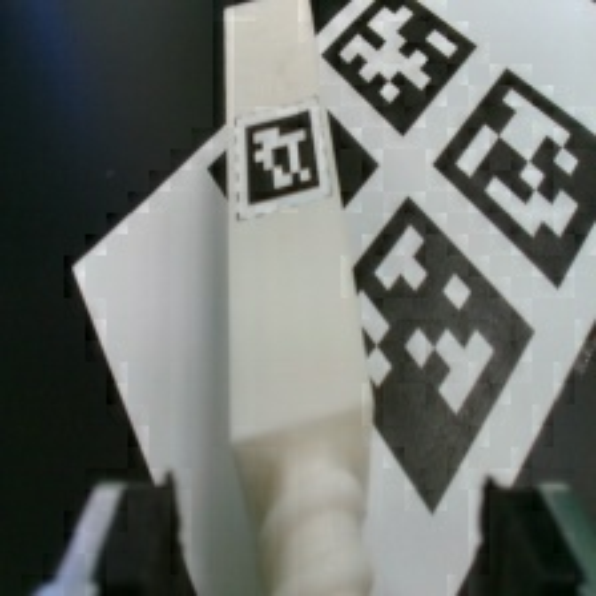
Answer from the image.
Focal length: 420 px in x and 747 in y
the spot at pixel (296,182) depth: 11.6 cm.
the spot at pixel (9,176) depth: 17.7 cm.
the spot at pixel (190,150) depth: 17.3 cm.
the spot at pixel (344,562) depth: 8.1 cm.
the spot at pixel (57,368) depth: 13.7 cm.
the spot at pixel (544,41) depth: 18.0 cm.
